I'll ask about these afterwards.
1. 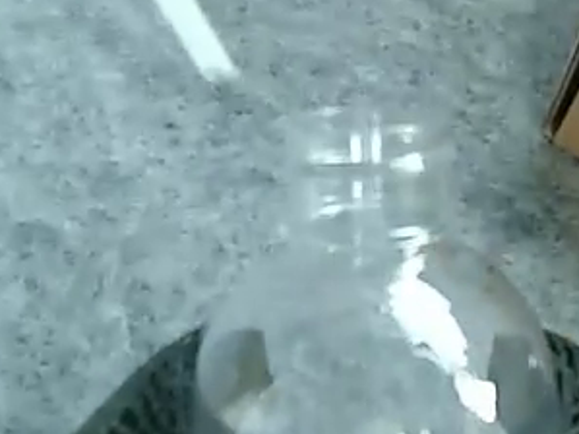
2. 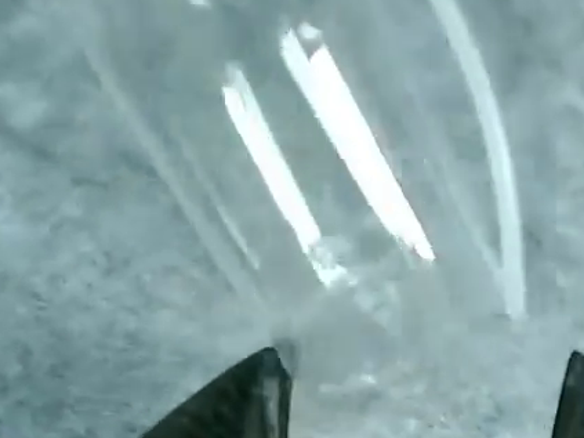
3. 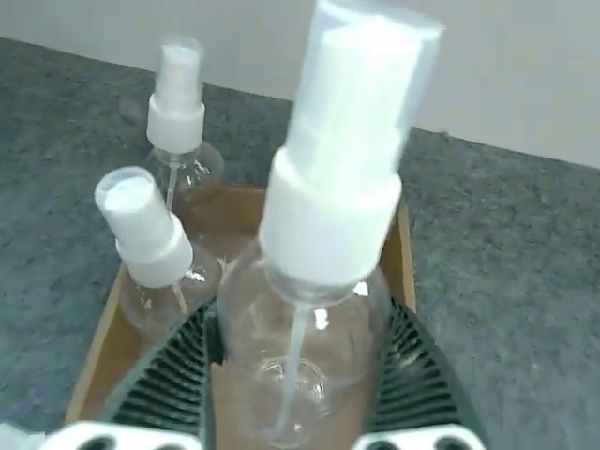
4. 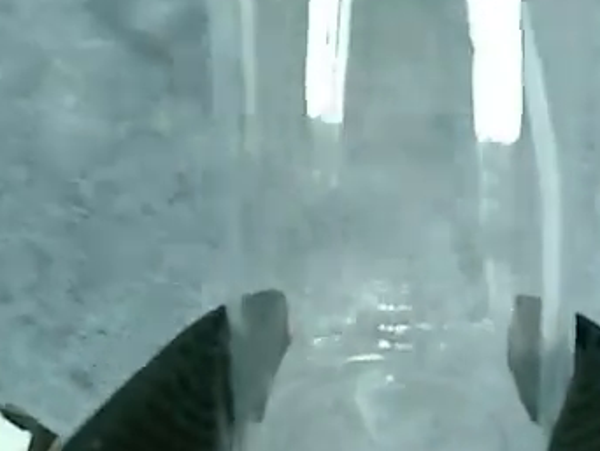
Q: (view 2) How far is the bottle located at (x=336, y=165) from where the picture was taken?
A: Looks like 12.1 centimeters.
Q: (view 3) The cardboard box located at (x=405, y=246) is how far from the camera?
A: 23.8 centimeters.
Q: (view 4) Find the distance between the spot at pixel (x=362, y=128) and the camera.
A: Depth: 13.1 centimeters.
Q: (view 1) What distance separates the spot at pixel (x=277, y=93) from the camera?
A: 19.3 centimeters or so.
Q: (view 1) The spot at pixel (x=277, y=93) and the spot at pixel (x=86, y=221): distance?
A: ~4.8 centimeters
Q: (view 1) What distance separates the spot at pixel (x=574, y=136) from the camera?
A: Around 17.9 centimeters.
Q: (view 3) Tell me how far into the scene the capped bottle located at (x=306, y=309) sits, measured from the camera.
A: 8.7 centimeters or so.
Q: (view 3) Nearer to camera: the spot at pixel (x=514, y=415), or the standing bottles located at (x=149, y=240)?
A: The standing bottles located at (x=149, y=240), by the look of it.
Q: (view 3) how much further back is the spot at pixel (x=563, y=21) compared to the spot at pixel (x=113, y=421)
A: Roughly 18.1 centimeters.
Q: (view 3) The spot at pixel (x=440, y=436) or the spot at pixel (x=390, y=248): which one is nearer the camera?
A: The spot at pixel (x=440, y=436) sits closer.
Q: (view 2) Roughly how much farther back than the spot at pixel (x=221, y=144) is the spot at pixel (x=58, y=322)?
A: Around 2.2 centimeters deeper.
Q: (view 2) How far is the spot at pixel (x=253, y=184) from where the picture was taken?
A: About 12.5 centimeters from the camera.
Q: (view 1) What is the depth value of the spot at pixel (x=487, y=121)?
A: 19.1 centimeters.
